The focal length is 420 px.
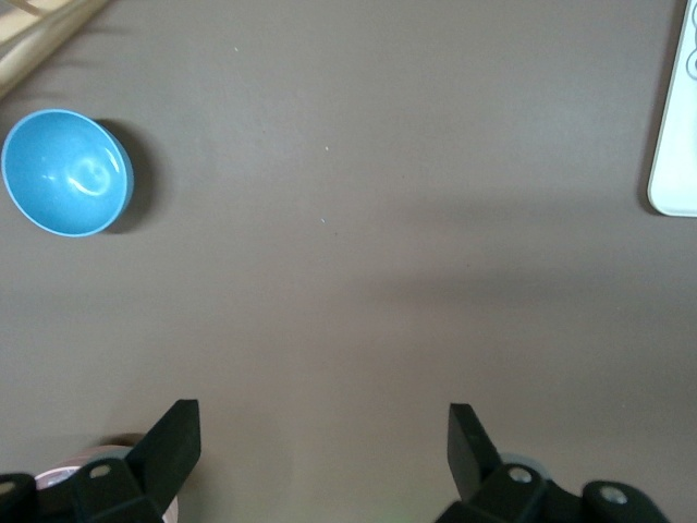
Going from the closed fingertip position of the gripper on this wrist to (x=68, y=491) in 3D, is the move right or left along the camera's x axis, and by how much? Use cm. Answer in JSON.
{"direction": "left", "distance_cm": 6.0}

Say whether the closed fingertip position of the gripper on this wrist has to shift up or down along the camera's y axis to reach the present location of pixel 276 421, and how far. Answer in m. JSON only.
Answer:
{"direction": "down", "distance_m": 0.150}

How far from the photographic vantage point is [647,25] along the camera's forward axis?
0.47 m

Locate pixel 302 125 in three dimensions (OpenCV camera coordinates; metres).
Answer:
(-0.058, -0.164, 0.492)

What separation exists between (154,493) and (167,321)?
0.47 m

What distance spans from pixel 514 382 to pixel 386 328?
0.19 m

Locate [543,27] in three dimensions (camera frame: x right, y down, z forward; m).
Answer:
(0.215, -0.267, 0.469)

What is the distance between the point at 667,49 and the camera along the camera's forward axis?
475mm

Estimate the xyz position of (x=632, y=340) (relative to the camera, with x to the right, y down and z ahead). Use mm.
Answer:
(370, 98, 553)

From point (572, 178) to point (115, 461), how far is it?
537 mm

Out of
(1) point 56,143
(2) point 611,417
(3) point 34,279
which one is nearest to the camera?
(1) point 56,143

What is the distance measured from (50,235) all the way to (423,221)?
46.2 cm

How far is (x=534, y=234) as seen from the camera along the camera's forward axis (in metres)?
0.52

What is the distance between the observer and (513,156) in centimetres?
50.0

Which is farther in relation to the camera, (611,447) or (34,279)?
(611,447)

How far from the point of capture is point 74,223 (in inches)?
19.01

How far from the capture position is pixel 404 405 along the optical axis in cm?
57.3

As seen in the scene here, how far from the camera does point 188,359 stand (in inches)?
21.93

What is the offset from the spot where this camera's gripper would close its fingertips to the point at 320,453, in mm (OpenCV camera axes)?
(-33, 200, 425)

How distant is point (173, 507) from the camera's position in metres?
0.56

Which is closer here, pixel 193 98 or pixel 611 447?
pixel 193 98

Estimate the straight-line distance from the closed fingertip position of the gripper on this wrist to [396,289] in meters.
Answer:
0.38

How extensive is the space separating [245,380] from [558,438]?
0.44 m

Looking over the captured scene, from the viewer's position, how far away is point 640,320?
547 millimetres

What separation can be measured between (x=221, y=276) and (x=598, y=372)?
513 millimetres

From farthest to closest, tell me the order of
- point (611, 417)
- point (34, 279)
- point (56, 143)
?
1. point (611, 417)
2. point (34, 279)
3. point (56, 143)
